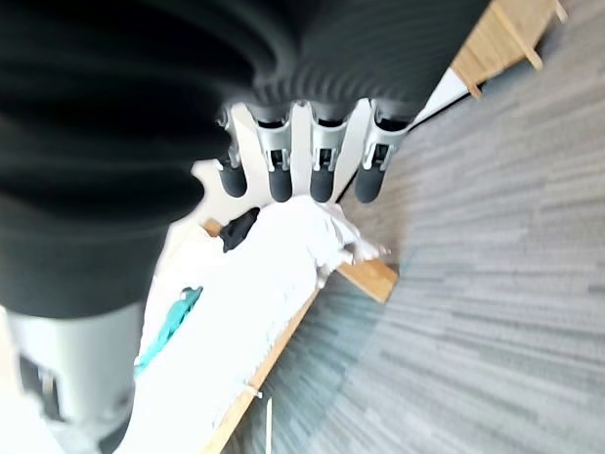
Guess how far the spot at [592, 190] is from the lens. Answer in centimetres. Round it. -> 82 centimetres
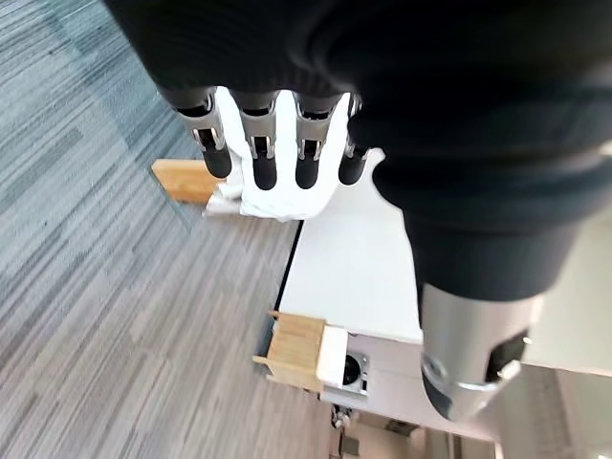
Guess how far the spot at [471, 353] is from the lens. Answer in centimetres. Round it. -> 9 centimetres
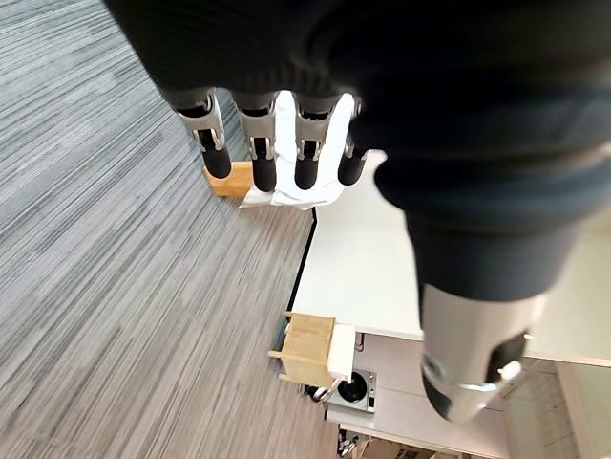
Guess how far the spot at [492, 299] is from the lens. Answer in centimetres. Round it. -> 8 centimetres
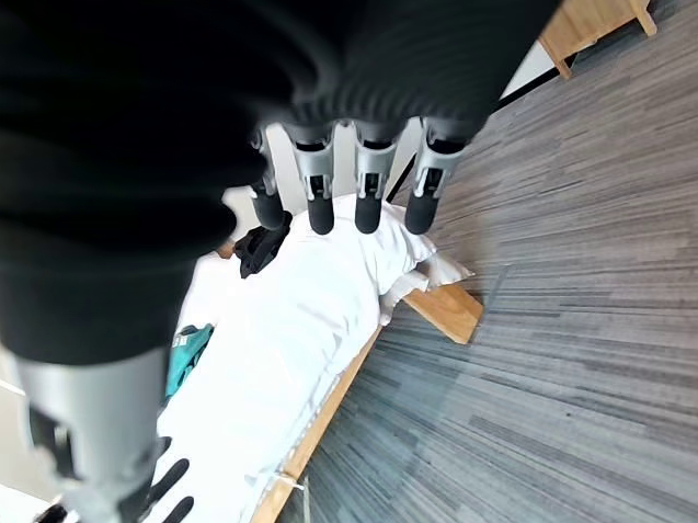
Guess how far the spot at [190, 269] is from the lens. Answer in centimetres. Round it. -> 7 centimetres
